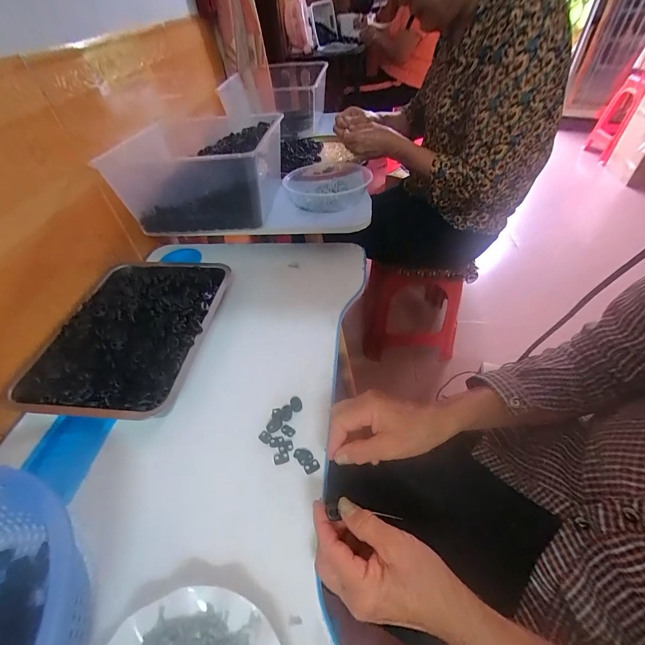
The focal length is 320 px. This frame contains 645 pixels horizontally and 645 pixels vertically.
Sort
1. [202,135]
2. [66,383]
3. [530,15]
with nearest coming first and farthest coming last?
1. [66,383]
2. [530,15]
3. [202,135]

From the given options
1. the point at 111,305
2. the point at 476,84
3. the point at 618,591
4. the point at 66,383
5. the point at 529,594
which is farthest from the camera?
the point at 476,84

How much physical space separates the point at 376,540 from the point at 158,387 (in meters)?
0.326

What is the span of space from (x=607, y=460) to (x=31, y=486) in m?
0.532

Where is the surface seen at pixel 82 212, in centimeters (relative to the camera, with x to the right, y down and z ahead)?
(-42.2, -19.4, 56.6)

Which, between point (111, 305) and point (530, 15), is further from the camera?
point (530, 15)

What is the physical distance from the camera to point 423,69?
2.208 metres

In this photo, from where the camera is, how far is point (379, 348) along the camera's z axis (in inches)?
47.54

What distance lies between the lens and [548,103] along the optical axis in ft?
2.135

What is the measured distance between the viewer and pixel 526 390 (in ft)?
1.173

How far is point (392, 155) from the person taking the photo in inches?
30.79

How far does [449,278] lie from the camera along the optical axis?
956mm

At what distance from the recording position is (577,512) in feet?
1.042

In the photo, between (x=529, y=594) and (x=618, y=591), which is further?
(x=529, y=594)

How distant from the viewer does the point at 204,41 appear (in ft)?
2.840

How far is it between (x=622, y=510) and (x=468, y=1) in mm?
865

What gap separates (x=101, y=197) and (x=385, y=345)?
0.949 metres

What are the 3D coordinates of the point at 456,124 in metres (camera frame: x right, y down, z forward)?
(0.297, -0.439, 0.713)

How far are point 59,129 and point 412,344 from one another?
1.097m

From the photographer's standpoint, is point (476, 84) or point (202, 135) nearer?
point (476, 84)

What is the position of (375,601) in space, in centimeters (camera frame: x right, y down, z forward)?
(4.1, 21.6, 24.8)

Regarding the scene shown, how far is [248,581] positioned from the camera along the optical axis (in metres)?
0.317

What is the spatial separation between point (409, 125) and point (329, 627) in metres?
1.118
